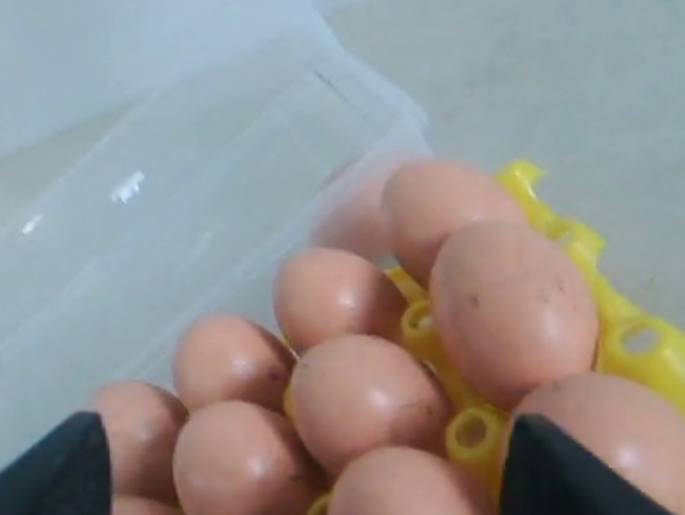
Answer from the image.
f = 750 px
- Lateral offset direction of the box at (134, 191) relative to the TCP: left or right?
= left
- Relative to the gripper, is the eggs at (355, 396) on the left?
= No.
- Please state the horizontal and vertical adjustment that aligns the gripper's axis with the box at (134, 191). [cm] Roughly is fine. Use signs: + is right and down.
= (-12, 7)
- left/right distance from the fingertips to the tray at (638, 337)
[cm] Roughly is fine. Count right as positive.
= 9
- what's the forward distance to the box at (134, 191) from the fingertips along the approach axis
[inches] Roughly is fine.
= 17
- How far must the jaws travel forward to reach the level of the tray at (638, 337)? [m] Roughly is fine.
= 0.07
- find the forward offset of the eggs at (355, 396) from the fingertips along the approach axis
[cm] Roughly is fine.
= 8
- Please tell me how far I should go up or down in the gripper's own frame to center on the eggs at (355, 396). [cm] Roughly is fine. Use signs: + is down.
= 4
